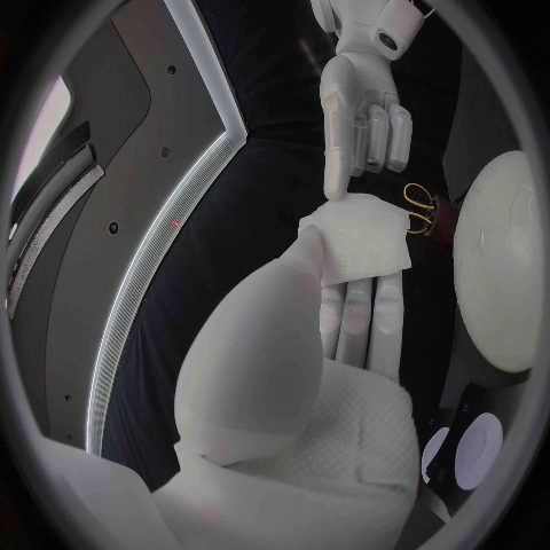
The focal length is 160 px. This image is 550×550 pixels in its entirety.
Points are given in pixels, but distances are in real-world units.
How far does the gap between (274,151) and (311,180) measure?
452mm

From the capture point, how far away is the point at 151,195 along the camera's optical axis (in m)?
0.881

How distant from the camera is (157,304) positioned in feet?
2.958

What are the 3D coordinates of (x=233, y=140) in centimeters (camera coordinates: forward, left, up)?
(119.4, 39.6, 99.8)

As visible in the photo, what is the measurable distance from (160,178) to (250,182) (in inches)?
27.43

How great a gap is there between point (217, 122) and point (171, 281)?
1110 mm

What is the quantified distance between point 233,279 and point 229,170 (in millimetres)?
862

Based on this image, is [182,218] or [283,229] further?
[182,218]

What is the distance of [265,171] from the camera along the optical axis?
1.018 metres

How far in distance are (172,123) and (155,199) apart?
49.1 centimetres

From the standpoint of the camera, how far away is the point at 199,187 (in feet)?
3.693

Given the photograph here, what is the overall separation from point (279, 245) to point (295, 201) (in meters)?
0.246

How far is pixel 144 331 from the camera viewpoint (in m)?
0.858

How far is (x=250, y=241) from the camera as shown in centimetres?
83.0

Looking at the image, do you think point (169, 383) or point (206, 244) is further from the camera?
point (206, 244)

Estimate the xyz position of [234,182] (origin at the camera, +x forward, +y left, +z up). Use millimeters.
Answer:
(1085, 321, 570)

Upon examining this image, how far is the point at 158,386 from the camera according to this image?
67.9 centimetres

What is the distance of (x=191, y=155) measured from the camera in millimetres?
999

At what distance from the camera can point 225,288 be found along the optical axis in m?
0.773

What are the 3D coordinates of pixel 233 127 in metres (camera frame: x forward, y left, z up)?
(1.144, 0.393, 1.081)
